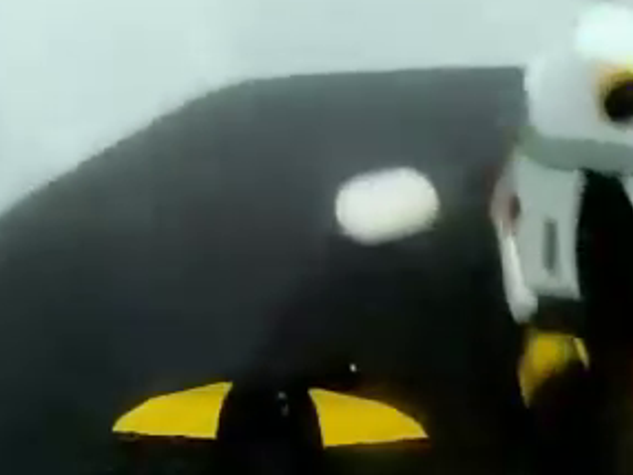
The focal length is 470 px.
distance the table located at <100, 294> to the charging case located at <388, 204>:
19.1 centimetres
object length the charging case located at <388, 204>:
6.4 centimetres
